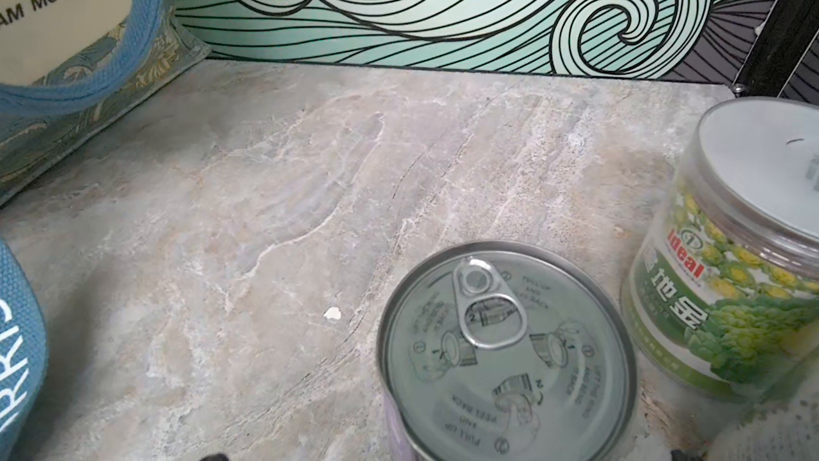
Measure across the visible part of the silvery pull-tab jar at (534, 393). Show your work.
Actual size ≈ 7.1 cm
Endpoints: (386, 415), (636, 379)
Size in the image = √((636 − 386)² + (415 − 379)²) = 253 px
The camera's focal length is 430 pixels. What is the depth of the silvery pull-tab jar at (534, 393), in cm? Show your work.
Distance from the camera = focal length × actual size ÷ size in the image = 430 × 7.1 ÷ 253 = 12.1 cm
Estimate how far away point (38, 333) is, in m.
0.180
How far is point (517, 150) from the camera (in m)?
0.328
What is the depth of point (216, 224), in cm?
25.9
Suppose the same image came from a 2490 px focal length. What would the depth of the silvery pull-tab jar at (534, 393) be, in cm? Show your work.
Distance from the camera = focal length × actual size ÷ size in the image = 2490 × 7.1 ÷ 253 = 69.9 cm
